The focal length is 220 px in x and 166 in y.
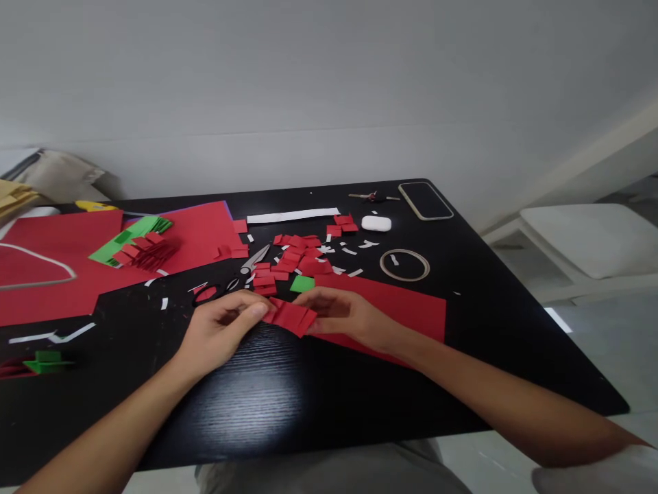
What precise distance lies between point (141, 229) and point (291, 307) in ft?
1.244

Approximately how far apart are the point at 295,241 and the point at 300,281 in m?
0.110

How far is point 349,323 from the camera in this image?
24.7cm

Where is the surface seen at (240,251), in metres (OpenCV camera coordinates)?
(-0.172, 0.011, 0.405)

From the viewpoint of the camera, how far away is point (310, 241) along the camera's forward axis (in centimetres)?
43.7

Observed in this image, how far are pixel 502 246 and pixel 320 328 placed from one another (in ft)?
5.573

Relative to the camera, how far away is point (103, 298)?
1.055 feet

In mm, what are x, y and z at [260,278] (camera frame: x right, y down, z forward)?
(-122, 73, 373)

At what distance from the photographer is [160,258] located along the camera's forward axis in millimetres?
361

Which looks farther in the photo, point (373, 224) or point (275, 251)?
point (373, 224)

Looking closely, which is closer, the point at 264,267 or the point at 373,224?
the point at 264,267

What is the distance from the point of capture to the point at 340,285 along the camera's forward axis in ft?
1.249

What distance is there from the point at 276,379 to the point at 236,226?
0.521 meters

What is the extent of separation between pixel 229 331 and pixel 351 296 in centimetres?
15.5

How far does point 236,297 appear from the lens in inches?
9.63

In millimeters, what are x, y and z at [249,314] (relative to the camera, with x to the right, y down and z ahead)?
(-85, 95, 223)

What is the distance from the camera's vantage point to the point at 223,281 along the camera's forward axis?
362 mm

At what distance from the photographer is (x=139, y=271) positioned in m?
0.354

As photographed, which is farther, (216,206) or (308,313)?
(216,206)

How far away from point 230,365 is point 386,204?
2.066 feet

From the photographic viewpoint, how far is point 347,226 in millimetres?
475

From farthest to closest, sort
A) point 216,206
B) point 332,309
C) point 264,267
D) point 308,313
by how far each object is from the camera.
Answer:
point 216,206
point 264,267
point 332,309
point 308,313

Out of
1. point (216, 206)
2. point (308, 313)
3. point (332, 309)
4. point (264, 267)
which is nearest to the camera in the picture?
point (308, 313)
